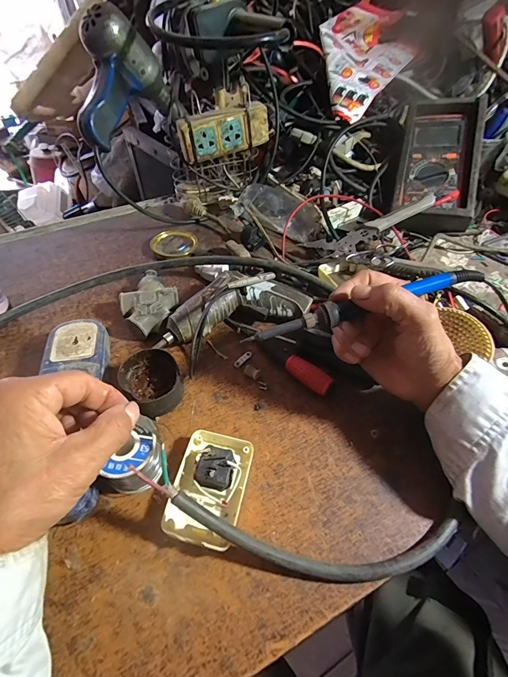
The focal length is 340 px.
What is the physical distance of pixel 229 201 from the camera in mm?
548

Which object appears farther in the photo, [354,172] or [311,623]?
[354,172]

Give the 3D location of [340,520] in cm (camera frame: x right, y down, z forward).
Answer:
(7.4, 15.7, 29.0)

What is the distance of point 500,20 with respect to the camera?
0.609 meters

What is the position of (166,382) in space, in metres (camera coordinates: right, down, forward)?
(-0.091, 0.046, 0.351)

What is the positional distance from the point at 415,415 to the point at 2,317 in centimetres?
46.9

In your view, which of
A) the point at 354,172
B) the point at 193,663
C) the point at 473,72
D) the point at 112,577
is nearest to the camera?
the point at 193,663

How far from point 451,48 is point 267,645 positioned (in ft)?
3.345

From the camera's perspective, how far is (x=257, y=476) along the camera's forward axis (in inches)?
12.19

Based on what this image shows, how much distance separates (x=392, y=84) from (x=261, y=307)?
548 mm

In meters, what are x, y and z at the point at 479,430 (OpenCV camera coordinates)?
(0.179, 0.073, 0.267)

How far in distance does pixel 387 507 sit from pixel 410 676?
321 millimetres

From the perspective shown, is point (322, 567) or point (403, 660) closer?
point (322, 567)

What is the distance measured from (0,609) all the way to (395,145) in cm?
66.7

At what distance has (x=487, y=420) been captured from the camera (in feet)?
0.874

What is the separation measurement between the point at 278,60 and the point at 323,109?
0.156 metres

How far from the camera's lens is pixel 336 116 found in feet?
1.766

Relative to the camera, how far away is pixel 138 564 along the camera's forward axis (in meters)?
0.265

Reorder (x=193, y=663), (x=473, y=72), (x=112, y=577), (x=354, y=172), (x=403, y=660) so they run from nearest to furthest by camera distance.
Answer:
(x=193, y=663) < (x=112, y=577) < (x=403, y=660) < (x=354, y=172) < (x=473, y=72)

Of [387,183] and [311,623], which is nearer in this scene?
[311,623]

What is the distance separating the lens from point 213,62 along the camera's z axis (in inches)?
18.37

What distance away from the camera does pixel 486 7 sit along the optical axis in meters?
0.606

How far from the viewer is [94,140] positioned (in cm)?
39.8
